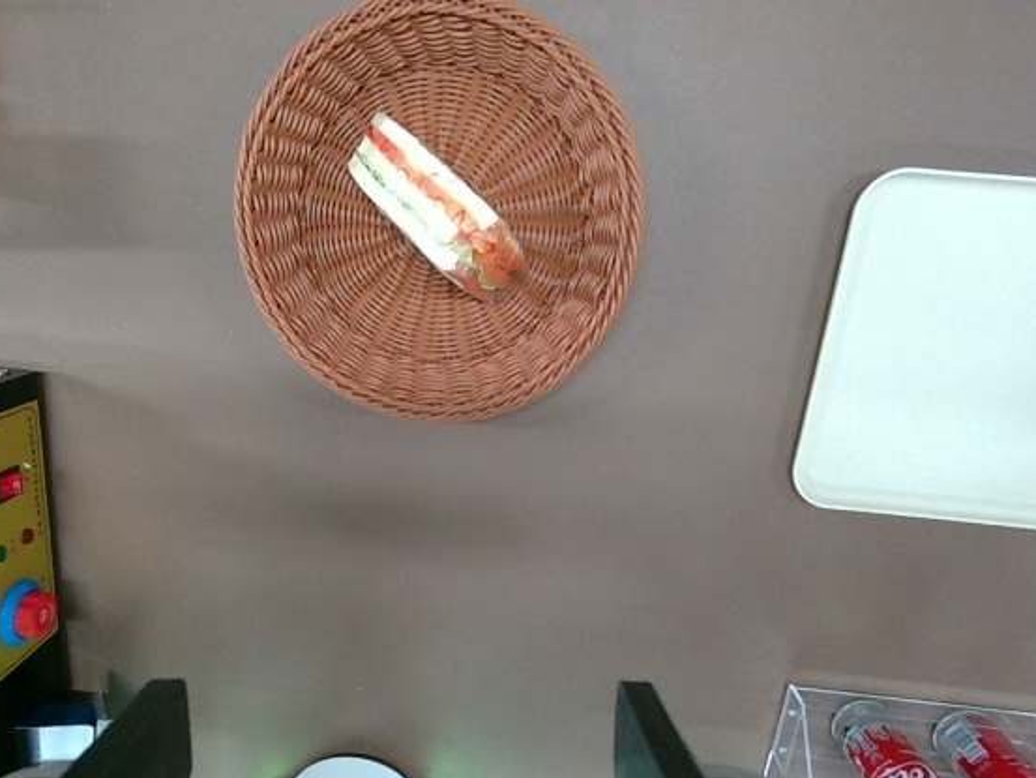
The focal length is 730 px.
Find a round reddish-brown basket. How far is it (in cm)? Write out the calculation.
Pixel: (501, 94)
Opposite edges: (235, 210), (643, 210)
Size in the image = 643 - 235 = 408 px
True size ~ 29.3 cm
Depth = focal length * true size / size in the image = 730 * 29.3 / 408 = 52.4 cm
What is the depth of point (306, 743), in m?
0.736
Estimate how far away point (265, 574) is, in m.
0.679
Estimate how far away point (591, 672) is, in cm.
68.3
